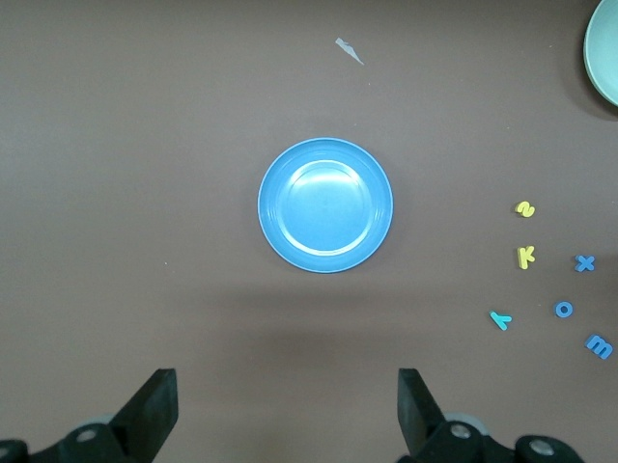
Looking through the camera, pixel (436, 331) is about 58.1 cm away.
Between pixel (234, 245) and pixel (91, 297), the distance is 24.9 cm.
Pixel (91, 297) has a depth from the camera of 59.6 cm.
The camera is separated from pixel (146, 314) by 59.5 cm.
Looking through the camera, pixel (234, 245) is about 58.2 cm away.
